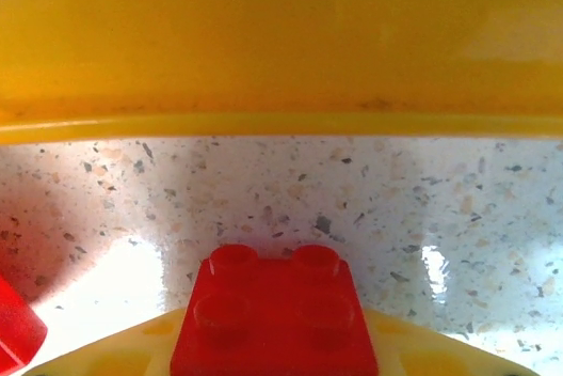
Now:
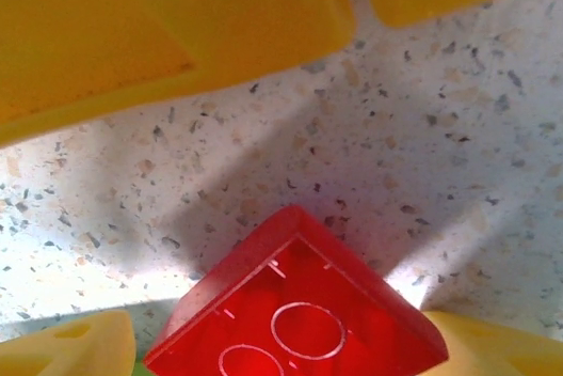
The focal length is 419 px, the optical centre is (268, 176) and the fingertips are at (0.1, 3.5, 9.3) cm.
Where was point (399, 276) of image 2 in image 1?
[62, 293]
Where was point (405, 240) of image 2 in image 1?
[67, 263]
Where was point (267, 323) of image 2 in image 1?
out of view
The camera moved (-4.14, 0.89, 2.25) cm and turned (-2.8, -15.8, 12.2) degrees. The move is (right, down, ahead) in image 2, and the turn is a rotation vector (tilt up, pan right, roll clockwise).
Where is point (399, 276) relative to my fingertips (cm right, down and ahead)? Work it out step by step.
Match in image 1: (62, 293)
Lens distortion: small
With the camera's turn undone = (62, 293) rotated by (2.8, 15.8, -12.2) degrees = (216, 288)
Disparity in x = 216 - 399 = -183 px
Pixels from centre = 216 - 268 = -52 px
Depth = (focal length * move right - pixels from centre * move ahead) / disparity = (419 * (-4.14) - (-52) * 2.25) / (-183) = (-1734.66 - (-117)) / (-183) = -1617.66 / (-183) = 8.8 cm
Right of the camera = (x - centre x) * depth / focal length = (399 - 268) * 8.8 / 419 = 2.8 cm
Down from the camera = (y - centre y) * depth / focal length = (276 - 176) * 8.8 / 419 = 2.1 cm
From the fingertips = (right, down, depth) - fingertips = (2.8, 2.1, 8.8) - (0.1, 3.5, 9.3) = (2.7, -1.4, -0.5) cm
Between the fingers? maybe
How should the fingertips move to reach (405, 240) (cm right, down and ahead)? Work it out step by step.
Match in image 1: (67, 263)
Lens distortion: small
With the camera's turn undone = (67, 263) rotated by (2.8, 15.8, -12.2) degrees = (214, 261)
Disparity in x = 214 - 405 = -191 px
Pixels from centre = 214 - 268 = -54 px
Depth = (focal length * move right - pixels from centre * move ahead) / disparity = (419 * (-4.14) - (-54) * 2.25) / (-191) = (-1734.66 - (-121.5)) / (-191) = -1613.16 / (-191) = 8.4 cm
Right of the camera = (x - centre x) * depth / focal length = (405 - 268) * 8.4 / 419 = 2.7 cm
Down from the camera = (y - centre y) * depth / focal length = (240 - 176) * 8.4 / 419 = 1.3 cm
From the fingertips = (right, down, depth) - fingertips = (2.7, 1.3, 8.4) - (0.1, 3.5, 9.3) = (2.6, -2.2, -0.9) cm
Between the fingers? no
